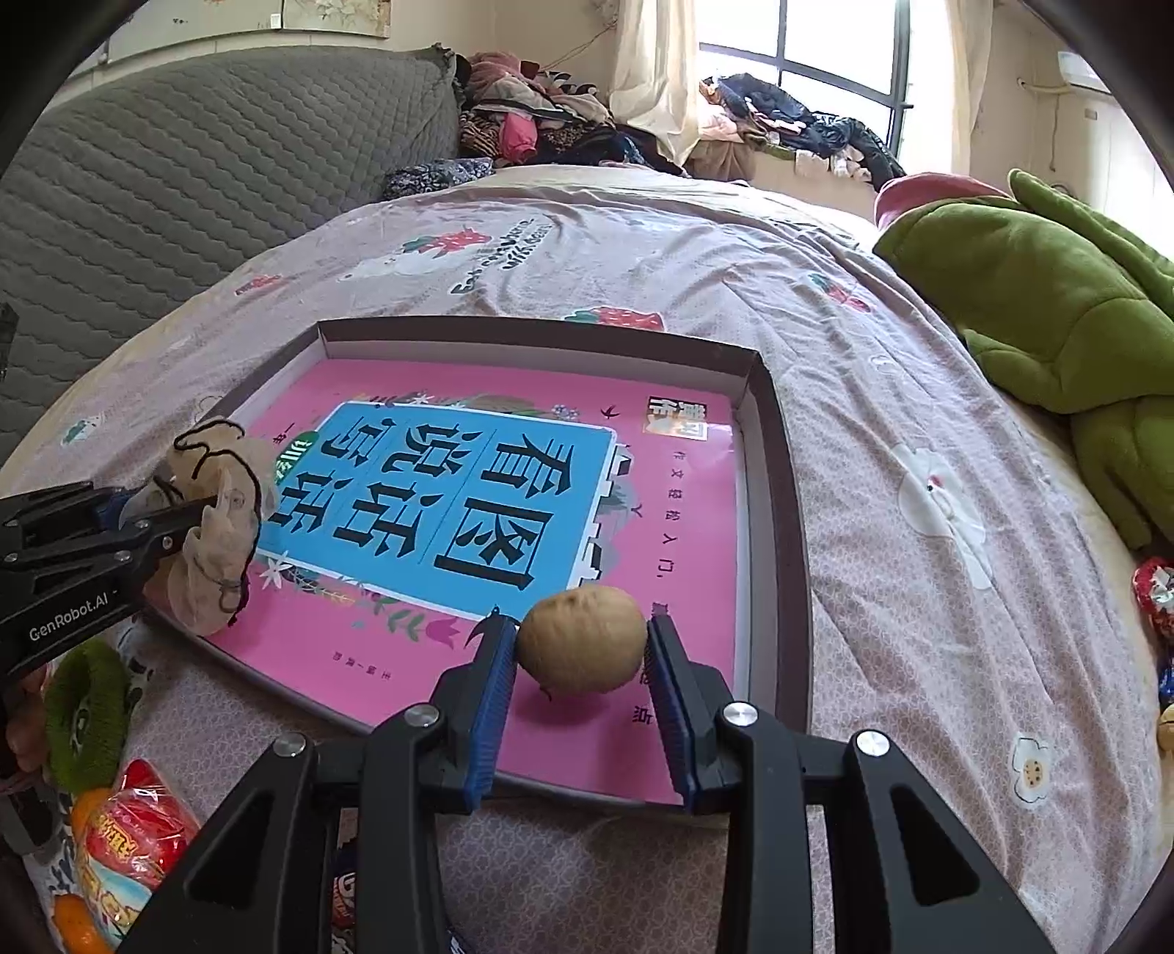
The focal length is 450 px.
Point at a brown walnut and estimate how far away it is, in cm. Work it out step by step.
Position in the image: (582, 638)
Edge pixels: (521, 668), (644, 618)
Size in pixels = √((644 − 521)² + (668 − 618)²) = 133 px
Physical size ≈ 3.2 cm
Depth = focal length × physical size ÷ size in pixels = 450 × 3.2 ÷ 133 = 10.8 cm
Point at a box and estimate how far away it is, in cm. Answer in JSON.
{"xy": [771, 439], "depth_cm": 18.5}
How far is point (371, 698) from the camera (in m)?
0.124
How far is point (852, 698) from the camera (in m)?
0.125
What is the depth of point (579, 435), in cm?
21.4
